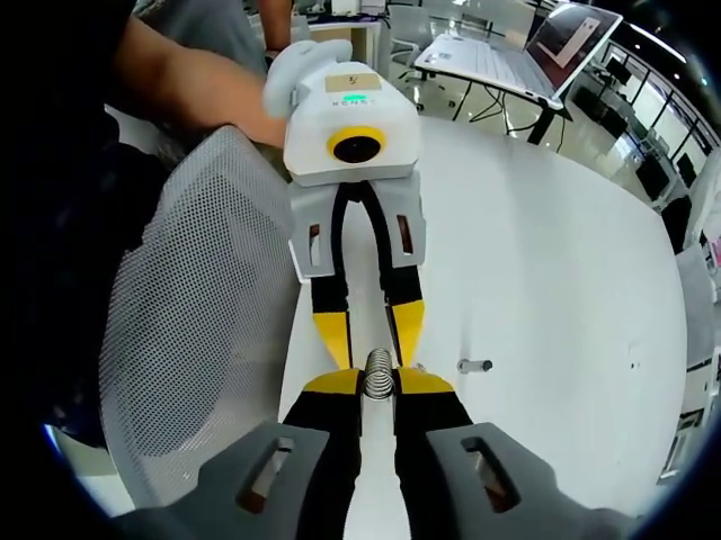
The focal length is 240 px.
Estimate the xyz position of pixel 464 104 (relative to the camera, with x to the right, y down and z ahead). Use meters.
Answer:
(0.907, -1.541, 1.770)

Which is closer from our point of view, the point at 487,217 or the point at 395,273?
the point at 395,273

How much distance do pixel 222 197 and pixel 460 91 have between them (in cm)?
266.5

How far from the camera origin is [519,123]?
1.703 metres

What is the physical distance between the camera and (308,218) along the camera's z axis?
0.141 metres

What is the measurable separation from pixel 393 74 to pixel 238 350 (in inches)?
96.67

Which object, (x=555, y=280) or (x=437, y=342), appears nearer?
(x=437, y=342)

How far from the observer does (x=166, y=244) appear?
15.1 centimetres

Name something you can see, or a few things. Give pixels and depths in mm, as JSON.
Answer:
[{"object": "held spring", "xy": [380, 366], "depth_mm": 122}]

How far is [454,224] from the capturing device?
31.0 centimetres

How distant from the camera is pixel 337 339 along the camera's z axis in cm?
14.3

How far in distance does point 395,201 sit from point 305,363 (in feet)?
0.638

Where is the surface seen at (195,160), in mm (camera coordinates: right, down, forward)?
(-155, -93, 155)

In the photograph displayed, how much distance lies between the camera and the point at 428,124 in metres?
0.409

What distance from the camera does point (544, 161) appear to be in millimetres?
385

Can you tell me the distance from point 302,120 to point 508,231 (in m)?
0.322

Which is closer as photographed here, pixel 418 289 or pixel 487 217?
pixel 418 289

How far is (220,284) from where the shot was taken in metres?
0.214
